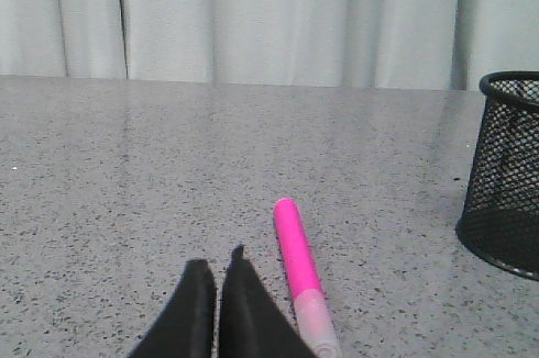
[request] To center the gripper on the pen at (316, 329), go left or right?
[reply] Right, judging by the image.
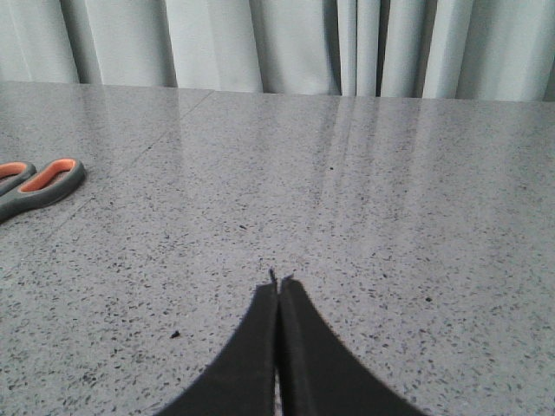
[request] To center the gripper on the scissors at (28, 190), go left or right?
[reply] Left, judging by the image.
